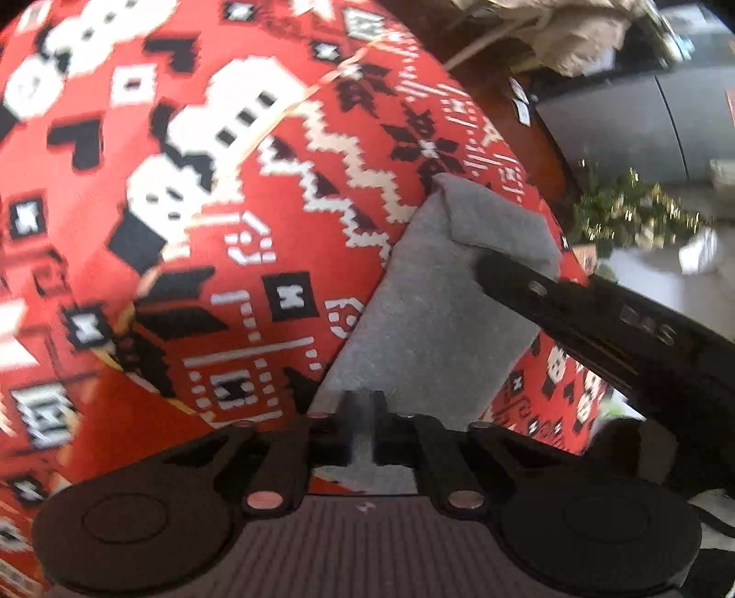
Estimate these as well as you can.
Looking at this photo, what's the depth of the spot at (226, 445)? 0.081 m
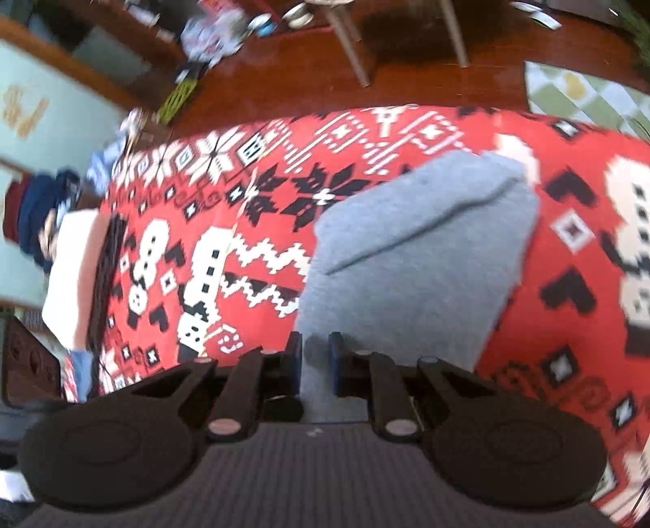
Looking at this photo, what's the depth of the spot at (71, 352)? 0.409 m
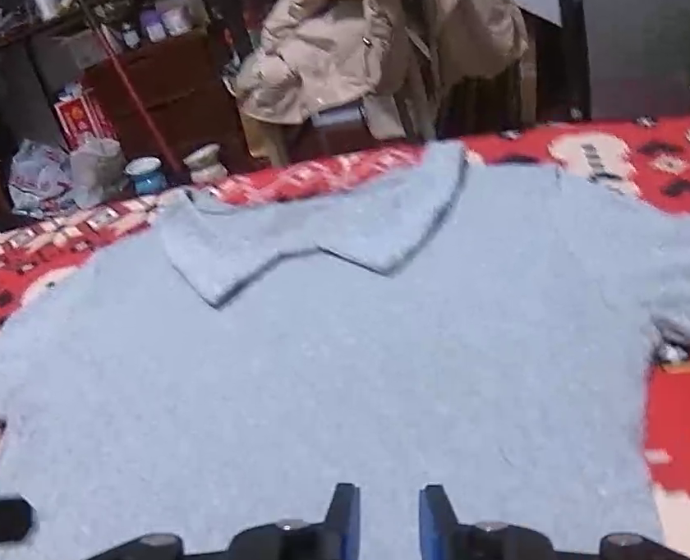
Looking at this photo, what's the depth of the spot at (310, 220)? 0.482 m
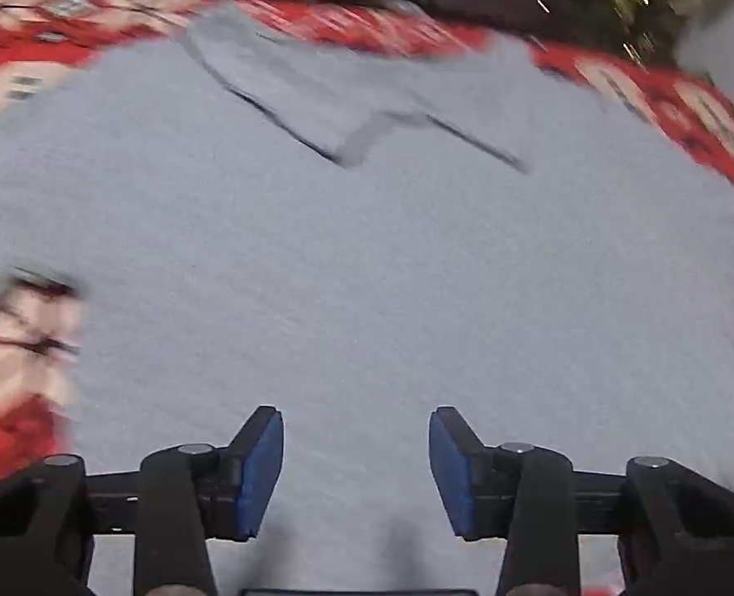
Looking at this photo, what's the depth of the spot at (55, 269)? 0.260 m
